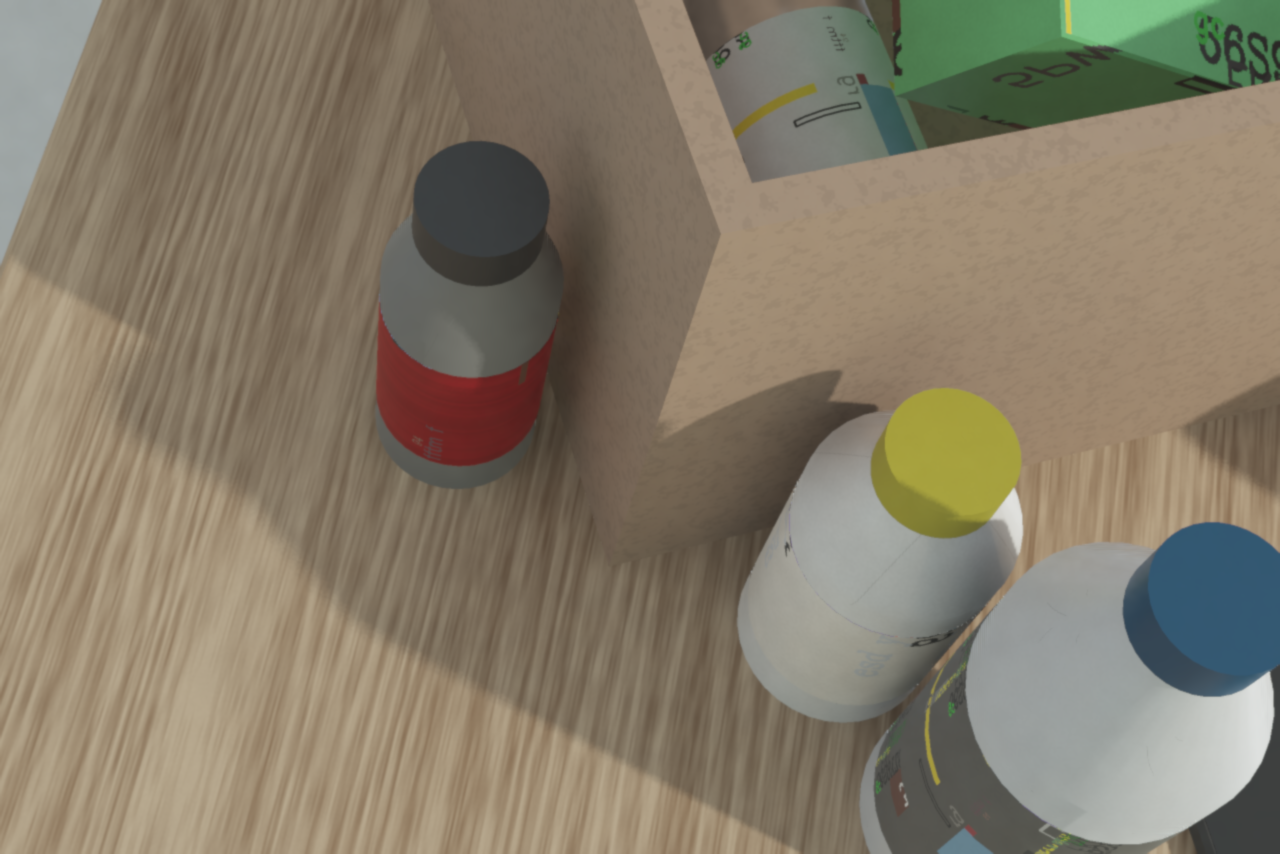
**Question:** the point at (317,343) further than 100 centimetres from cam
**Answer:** No.

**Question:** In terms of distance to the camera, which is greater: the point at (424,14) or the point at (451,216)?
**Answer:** point at (424,14)

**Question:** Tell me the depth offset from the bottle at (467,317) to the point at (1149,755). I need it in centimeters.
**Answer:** -6.5

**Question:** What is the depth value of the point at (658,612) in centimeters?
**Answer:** 50.9

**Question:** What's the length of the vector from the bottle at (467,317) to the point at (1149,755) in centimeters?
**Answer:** 17.6

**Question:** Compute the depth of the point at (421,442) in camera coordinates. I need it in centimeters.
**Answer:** 49.5

